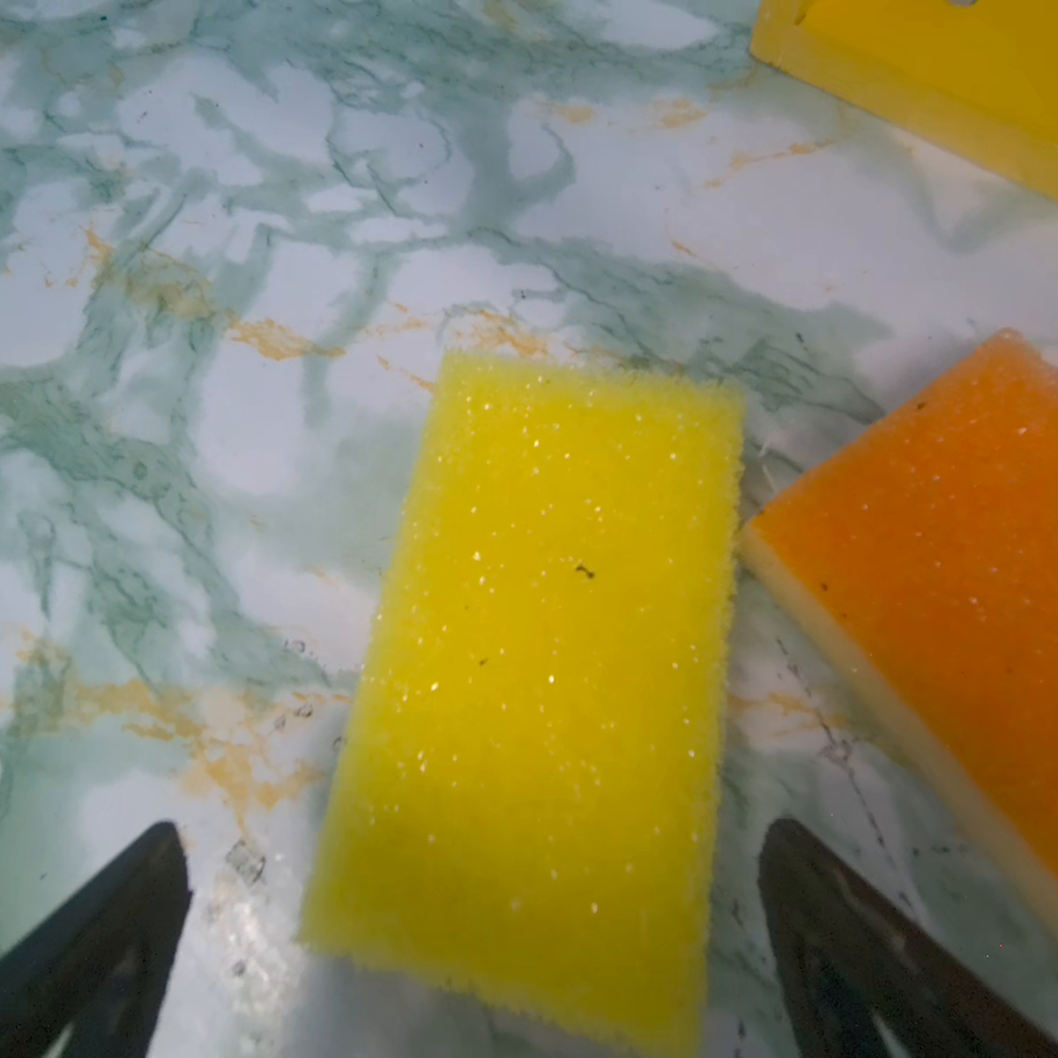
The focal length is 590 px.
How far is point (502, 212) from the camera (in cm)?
18.8
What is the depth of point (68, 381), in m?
0.184
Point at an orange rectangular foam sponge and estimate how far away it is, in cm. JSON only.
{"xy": [1009, 567], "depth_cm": 11.7}
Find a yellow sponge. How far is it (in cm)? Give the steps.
Location: (515, 846)
Opposite edges: (363, 673), (720, 725)
Span in the image = sqrt((720 - 363)^2 + (725 - 673)^2) = 361 px
Real span: about 7.0 cm
Distance = focal length * real span / span in the image = 590 * 7.0 / 361 = 11.4 cm
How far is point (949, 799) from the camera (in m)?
0.117
